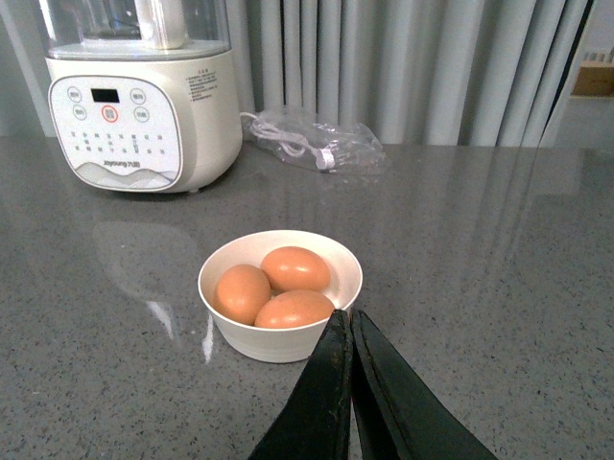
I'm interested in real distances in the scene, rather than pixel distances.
How far is the point at (185, 24) from the point at (158, 72)? Roughly is fine. Reply in plain English.
Close to 7 cm.
How far is the point at (512, 246) from the point at (225, 387)? Roughly is fine. Reply in plain English.
Close to 32 cm.
How far is the point at (155, 57) from the point at (97, 135)? Roughly is fine. Reply in plain English.
Close to 11 cm.
Which is the more faraway one, the point at (599, 191) or the point at (512, 246)? Reply in plain English.
Probably the point at (599, 191).
I'm trying to tell which is farther from the camera, the point at (158, 72) or the point at (225, 387). Reply in plain English.
The point at (158, 72) is deeper.
At what distance from the camera does the point at (155, 57) appear? Roughly is fine. Reply in plain English.
Approximately 40 cm.
depth of the point at (185, 24)
Roughly is fine. Reply in plain English.
Around 42 cm.
What depth does the camera see the point at (97, 135) at? Roughly is fine. Reply in plain English.
About 43 cm.
